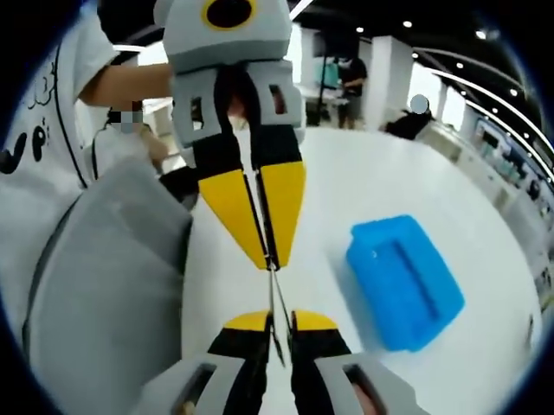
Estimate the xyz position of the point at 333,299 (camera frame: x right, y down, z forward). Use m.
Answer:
(0.066, 0.097, 0.202)

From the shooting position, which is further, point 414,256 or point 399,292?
point 414,256

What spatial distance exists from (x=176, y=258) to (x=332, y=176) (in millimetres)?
359

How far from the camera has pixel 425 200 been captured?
0.361 meters

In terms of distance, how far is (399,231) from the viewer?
0.247 metres

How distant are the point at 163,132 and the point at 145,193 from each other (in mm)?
4251

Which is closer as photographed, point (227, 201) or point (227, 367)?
point (227, 367)

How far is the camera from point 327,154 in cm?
48.9

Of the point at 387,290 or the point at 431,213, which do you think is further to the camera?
the point at 431,213

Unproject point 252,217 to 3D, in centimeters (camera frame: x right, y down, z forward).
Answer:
(-1.2, -0.1, 7.7)

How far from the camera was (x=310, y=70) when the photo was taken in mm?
3121

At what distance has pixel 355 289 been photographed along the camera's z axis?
21.1 centimetres

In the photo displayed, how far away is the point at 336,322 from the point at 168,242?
264 millimetres

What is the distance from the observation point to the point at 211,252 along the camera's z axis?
0.246m

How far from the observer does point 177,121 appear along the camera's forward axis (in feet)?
0.251

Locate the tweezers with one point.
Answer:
(273, 290)

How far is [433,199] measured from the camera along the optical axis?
1.206 ft

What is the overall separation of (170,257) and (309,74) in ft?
15.051
